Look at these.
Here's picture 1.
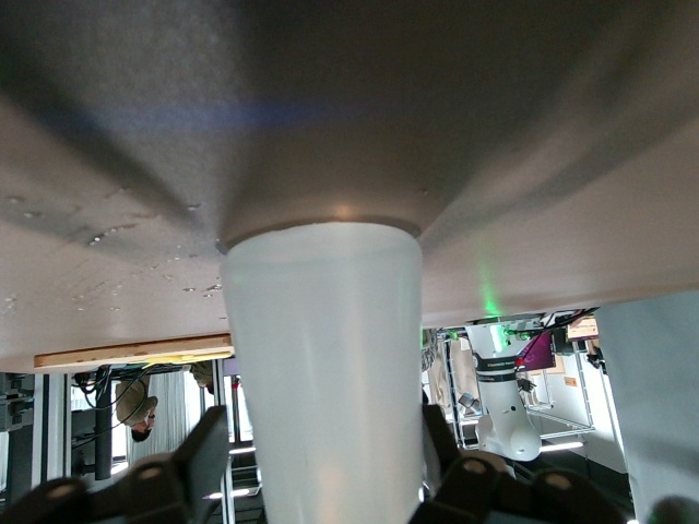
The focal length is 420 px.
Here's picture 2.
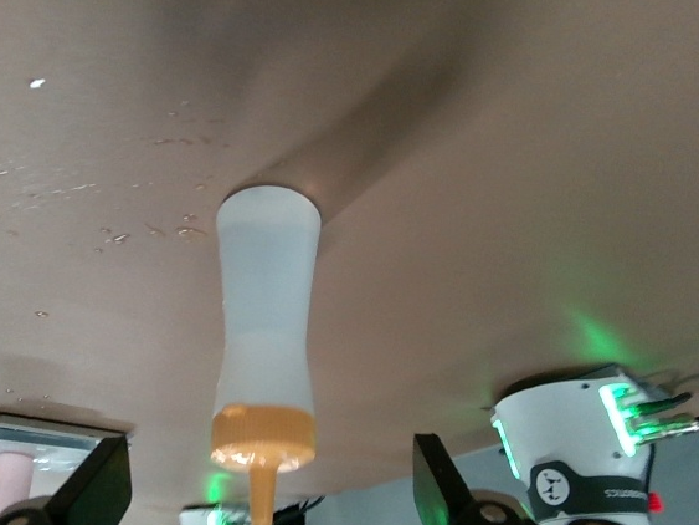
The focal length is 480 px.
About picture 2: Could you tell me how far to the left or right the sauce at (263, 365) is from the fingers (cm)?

For the sauce at (263, 365): 0.9 cm to the left.

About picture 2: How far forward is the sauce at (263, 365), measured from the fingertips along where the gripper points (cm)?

Something like 7.8 cm.

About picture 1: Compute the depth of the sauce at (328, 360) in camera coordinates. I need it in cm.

It's roughly 11.9 cm from the lens.

